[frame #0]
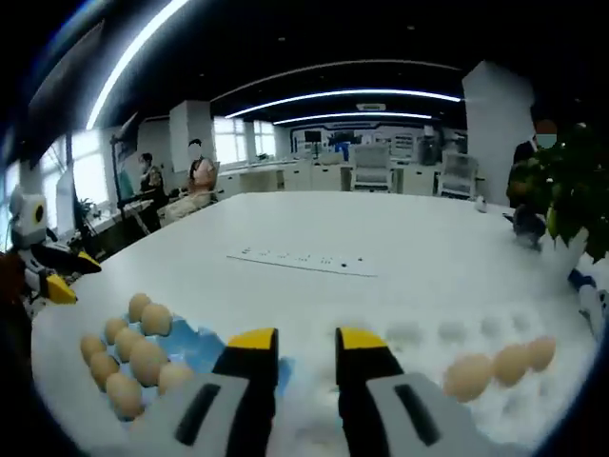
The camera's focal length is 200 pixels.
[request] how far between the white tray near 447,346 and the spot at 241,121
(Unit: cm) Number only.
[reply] 686.4
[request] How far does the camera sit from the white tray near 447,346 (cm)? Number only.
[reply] 15.2
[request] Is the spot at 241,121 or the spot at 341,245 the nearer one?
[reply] spot at 341,245
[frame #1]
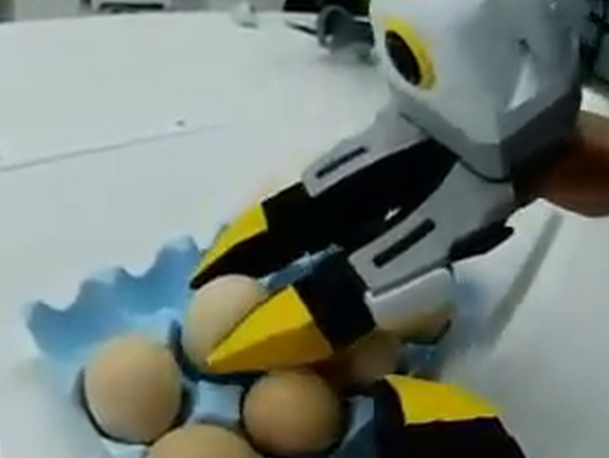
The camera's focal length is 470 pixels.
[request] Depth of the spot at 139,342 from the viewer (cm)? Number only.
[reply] 17.7
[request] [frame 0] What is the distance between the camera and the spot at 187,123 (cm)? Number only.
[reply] 307.7
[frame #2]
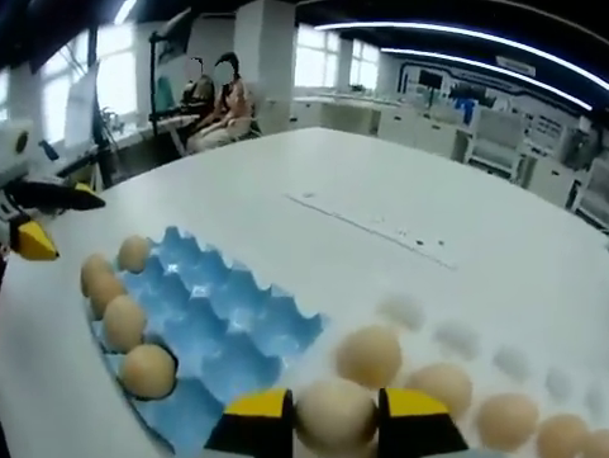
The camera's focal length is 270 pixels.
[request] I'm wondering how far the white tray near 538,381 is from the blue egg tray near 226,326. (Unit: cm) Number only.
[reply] 25.2
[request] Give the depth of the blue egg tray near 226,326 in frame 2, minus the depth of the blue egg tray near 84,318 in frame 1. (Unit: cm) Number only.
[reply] -3.1
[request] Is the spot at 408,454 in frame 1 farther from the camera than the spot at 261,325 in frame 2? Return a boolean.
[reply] false
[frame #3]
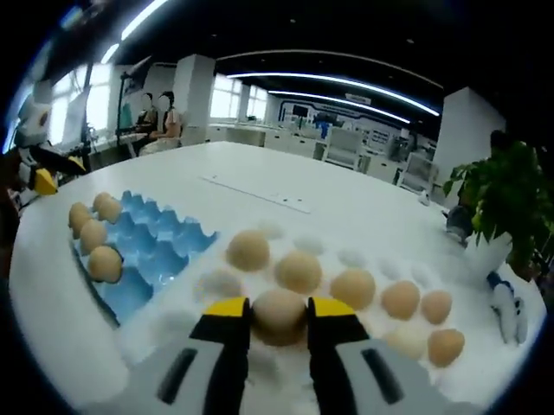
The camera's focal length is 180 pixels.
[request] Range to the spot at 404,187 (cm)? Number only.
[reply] 199.8
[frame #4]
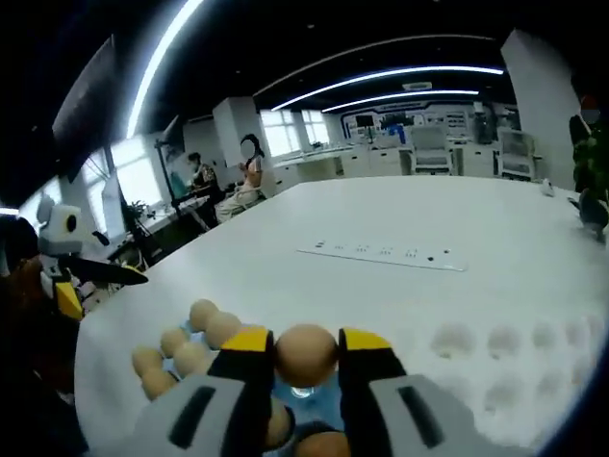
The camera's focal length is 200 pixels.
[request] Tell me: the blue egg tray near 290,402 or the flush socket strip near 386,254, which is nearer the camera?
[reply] blue egg tray
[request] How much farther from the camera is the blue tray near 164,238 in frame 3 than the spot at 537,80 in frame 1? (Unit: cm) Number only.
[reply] 3.1
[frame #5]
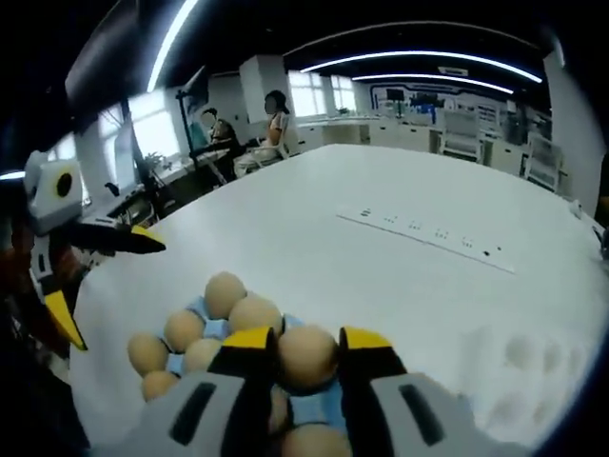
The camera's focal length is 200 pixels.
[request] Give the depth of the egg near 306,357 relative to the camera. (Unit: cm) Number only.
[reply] 9.6
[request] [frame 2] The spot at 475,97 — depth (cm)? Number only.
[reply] 388.0
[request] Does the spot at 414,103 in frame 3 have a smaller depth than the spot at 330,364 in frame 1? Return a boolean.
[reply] false
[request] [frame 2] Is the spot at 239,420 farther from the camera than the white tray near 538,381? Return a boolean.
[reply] false
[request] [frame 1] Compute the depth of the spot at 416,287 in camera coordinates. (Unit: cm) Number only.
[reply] 16.1
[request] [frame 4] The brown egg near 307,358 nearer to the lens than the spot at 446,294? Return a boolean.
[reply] true
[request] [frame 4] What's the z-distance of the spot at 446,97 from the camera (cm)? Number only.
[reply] 421.3
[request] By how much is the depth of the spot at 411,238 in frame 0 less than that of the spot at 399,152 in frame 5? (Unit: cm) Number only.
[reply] 26.1
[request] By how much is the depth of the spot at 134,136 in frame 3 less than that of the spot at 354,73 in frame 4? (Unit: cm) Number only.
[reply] 212.9
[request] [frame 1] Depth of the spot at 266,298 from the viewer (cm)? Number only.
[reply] 18.3
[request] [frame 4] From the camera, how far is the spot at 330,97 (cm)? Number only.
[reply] 543.4
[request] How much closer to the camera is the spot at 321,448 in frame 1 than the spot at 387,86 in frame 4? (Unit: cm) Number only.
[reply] 447.1
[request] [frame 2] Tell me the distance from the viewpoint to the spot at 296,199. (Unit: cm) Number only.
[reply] 44.0
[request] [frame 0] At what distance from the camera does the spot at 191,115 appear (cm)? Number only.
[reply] 309.9
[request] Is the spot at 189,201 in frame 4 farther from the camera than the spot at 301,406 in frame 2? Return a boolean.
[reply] true
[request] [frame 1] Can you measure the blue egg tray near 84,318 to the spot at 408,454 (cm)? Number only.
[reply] 18.3
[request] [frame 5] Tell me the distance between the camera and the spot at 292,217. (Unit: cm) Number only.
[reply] 34.8
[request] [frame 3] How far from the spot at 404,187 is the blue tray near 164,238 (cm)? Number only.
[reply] 259.5
